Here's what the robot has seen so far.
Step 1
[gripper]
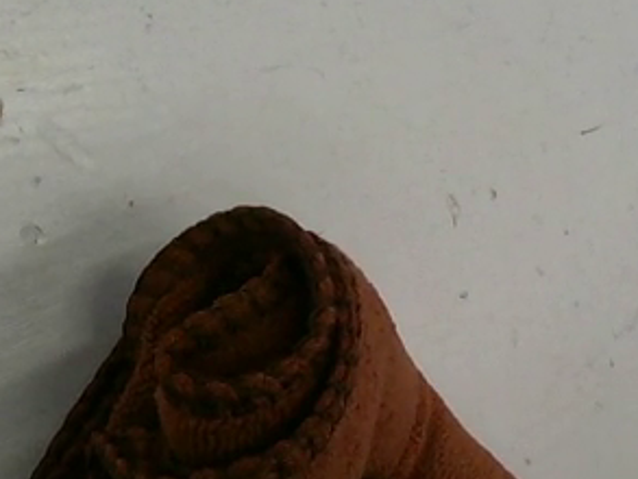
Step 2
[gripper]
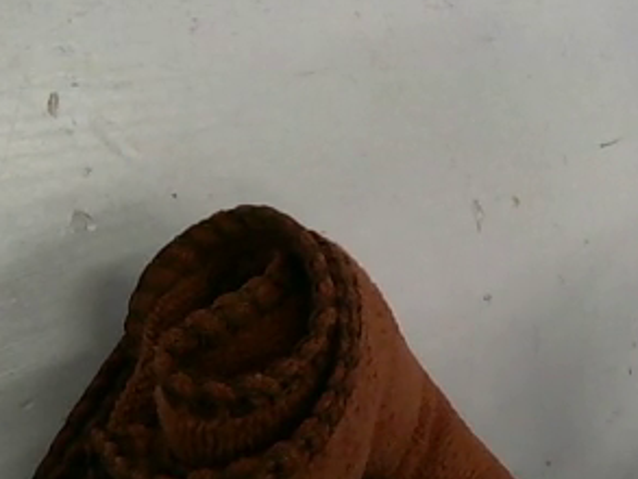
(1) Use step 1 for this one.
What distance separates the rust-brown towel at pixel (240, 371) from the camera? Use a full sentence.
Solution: The rust-brown towel at pixel (240, 371) appears at a camera distance of 11.9 cm.
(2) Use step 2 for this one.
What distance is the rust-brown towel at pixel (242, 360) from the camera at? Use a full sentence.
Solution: From where the picture was taken, the rust-brown towel at pixel (242, 360) is about 12.4 cm away.
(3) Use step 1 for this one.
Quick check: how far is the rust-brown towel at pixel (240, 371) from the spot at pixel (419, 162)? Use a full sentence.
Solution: Measured in 3D, the distance from the rust-brown towel at pixel (240, 371) to the spot at pixel (419, 162) is 8.9 cm.
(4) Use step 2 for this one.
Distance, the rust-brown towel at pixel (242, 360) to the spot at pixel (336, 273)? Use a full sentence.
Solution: Measured point to point, the rust-brown towel at pixel (242, 360) and the spot at pixel (336, 273) are 1.9 cm apart.
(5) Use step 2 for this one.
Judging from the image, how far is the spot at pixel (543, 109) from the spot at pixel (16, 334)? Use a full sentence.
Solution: Measured point to point, the spot at pixel (543, 109) and the spot at pixel (16, 334) are 14.7 cm apart.
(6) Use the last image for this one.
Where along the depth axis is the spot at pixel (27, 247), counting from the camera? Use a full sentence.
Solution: The camera depth at the spot at pixel (27, 247) is 14.0 cm.
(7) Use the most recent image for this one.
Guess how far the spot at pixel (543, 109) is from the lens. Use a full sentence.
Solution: The distance between the lens and the spot at pixel (543, 109) is 22.6 cm.
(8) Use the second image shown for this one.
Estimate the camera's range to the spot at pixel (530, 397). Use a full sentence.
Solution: The photo places the spot at pixel (530, 397) at a depth of 21.1 cm.
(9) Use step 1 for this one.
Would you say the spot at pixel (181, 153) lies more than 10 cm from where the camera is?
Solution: yes
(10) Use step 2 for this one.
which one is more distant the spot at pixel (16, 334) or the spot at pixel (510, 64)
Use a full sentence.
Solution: Between the spot at pixel (510, 64) and the spot at pixel (16, 334), the one that lies farther from the camera is the spot at pixel (510, 64).
